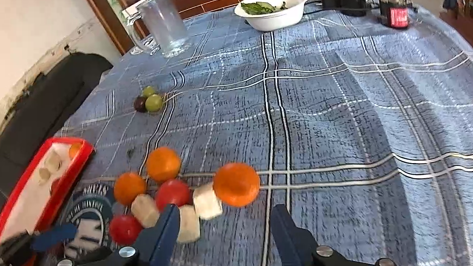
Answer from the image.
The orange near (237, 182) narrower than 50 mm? Yes
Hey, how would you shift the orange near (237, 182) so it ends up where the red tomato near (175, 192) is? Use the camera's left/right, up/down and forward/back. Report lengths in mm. Left by 51 mm / down by 11 mm / forward by 19 mm
